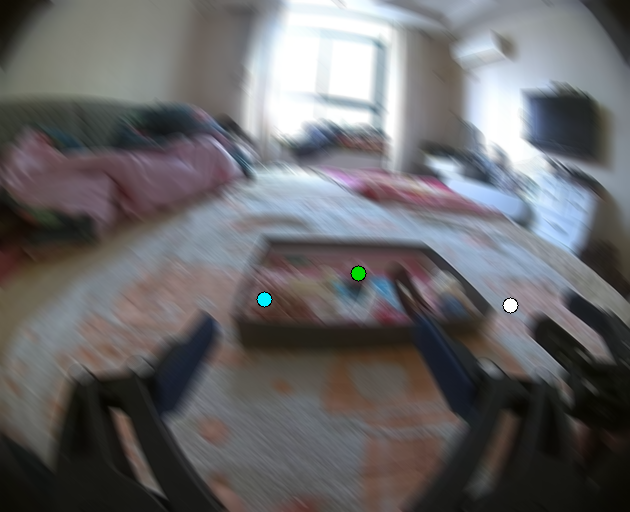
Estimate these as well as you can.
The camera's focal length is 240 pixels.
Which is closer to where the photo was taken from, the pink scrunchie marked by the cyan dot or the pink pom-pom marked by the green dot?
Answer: The pink scrunchie
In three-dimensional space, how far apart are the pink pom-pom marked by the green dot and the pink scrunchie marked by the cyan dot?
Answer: 136 mm
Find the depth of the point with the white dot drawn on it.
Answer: 300 mm
